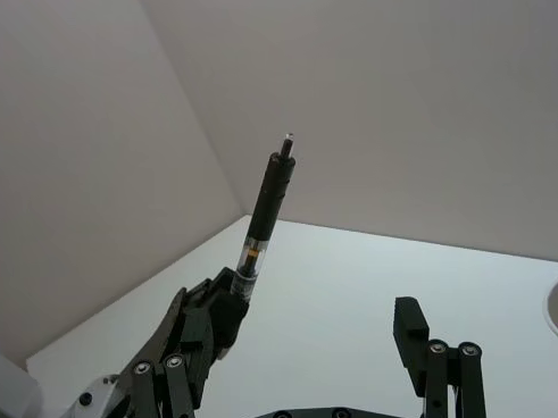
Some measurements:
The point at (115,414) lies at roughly 26.3cm from the camera.
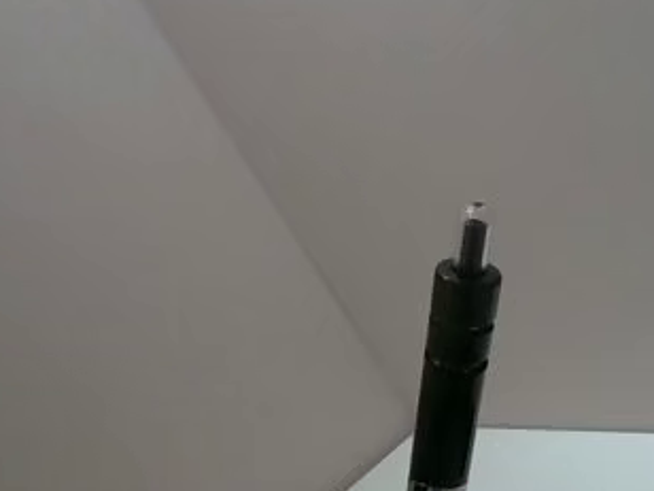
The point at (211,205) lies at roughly 77.9cm from the camera.
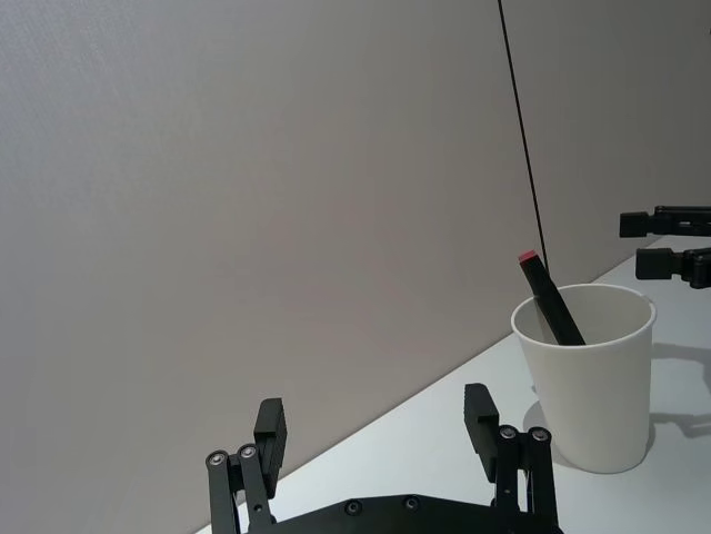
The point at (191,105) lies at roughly 31.3cm from the camera.
